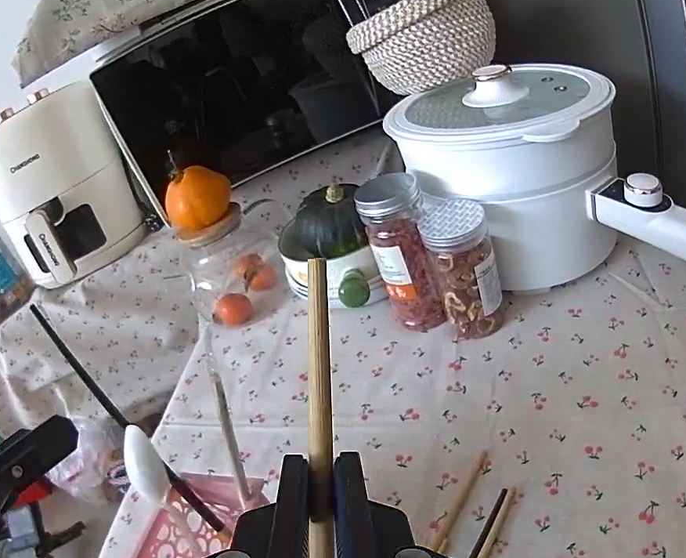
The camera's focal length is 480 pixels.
The holder at x=184, y=535 lies at roughly 0.280 m from the camera.
Between the wooden chopstick at x=319, y=390 and the spot at pixel x=590, y=458, the nearer to the camera turns out to be the wooden chopstick at x=319, y=390.
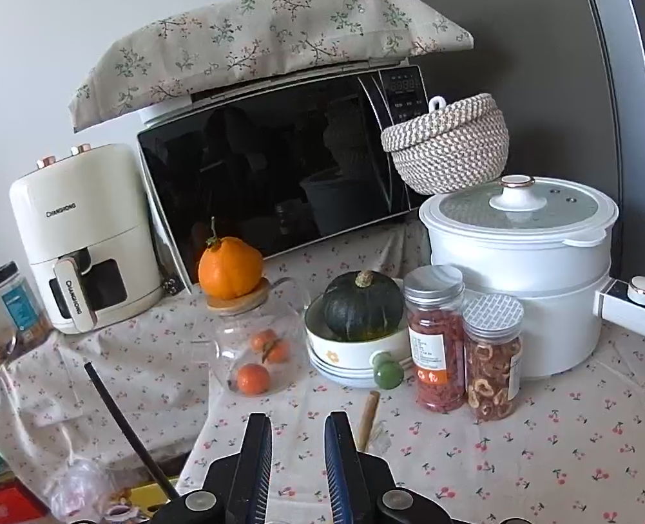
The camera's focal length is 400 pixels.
The microwave at x=285, y=174 lies at roughly 0.572 m from the camera.
Between the spot at pixel x=375, y=285 and the spot at pixel x=294, y=248, the nearer to the camera turns out to be the spot at pixel x=375, y=285.
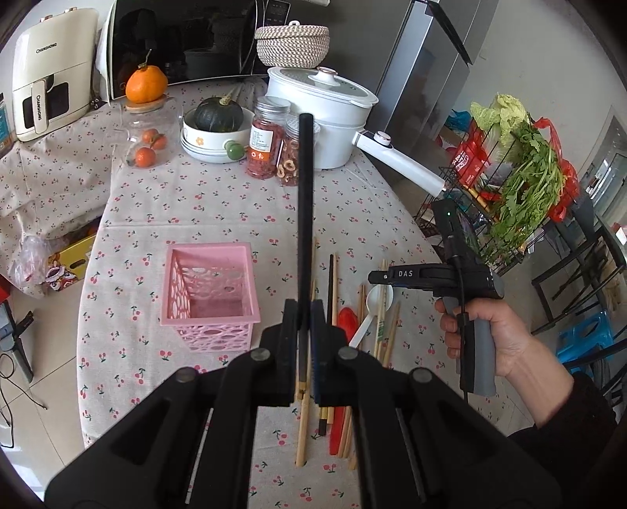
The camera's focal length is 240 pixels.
The cherry-print tablecloth at x=220, y=203 lies at roughly 0.369 m from the camera.
Between the white lidded electric pot at x=326, y=114 and the spot at pixel x=443, y=301, the nearer to the camera turns out to be the spot at pixel x=443, y=301.
